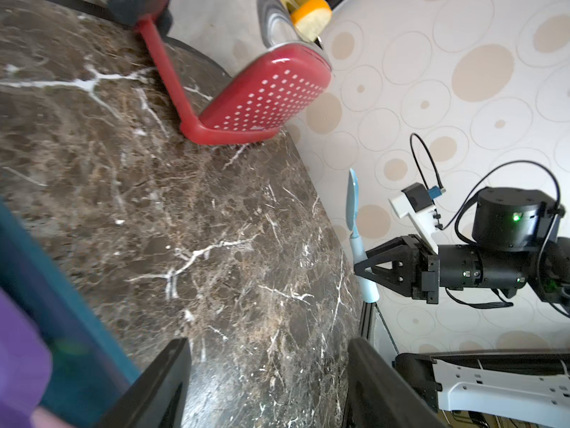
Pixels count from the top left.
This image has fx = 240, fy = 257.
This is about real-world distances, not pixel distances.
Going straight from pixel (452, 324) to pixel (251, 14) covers 905 millimeters.
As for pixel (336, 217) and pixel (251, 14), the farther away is pixel (336, 217).
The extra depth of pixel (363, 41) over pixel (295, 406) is 264 millimeters.
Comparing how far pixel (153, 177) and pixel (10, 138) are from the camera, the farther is pixel (153, 177).
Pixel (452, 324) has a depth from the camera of 766 millimeters.
